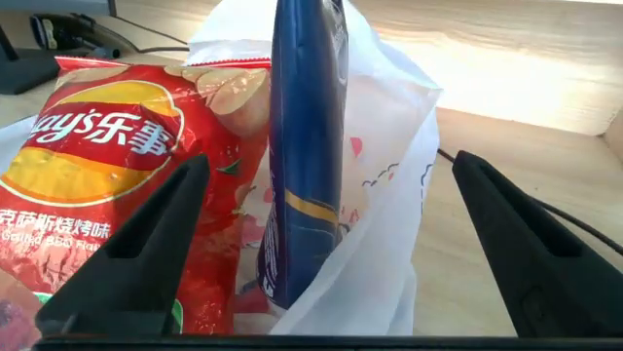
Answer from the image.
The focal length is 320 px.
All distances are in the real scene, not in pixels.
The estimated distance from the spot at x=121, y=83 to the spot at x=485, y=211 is 173 mm.
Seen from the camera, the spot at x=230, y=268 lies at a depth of 174 mm.
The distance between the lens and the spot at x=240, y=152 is 177 mm.
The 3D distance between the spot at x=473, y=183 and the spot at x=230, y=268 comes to 128 mm.
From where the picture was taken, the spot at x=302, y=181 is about 108 mm away.
